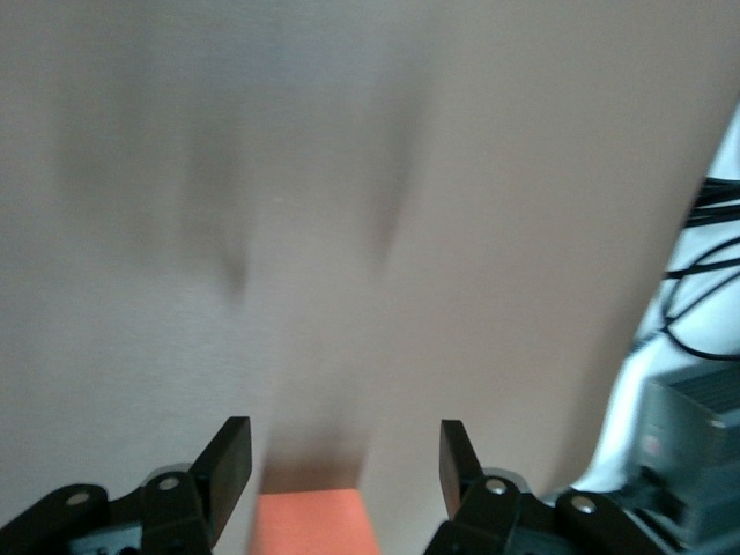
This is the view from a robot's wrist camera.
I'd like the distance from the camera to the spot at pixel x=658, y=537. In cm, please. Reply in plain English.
34.5 centimetres from the camera.

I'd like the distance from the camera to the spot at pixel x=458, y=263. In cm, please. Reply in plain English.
24.5 centimetres from the camera.

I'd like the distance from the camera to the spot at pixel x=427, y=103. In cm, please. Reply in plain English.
21.2 centimetres from the camera.

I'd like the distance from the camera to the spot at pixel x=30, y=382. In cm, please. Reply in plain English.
19.6 centimetres from the camera.

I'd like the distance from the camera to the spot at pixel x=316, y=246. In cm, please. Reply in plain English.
21.7 centimetres from the camera.

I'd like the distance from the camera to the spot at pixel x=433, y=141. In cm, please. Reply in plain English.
21.9 centimetres from the camera.

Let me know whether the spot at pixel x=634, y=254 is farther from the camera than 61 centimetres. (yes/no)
No.

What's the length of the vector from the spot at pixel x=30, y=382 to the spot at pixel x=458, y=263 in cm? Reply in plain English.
They're about 21.1 centimetres apart.

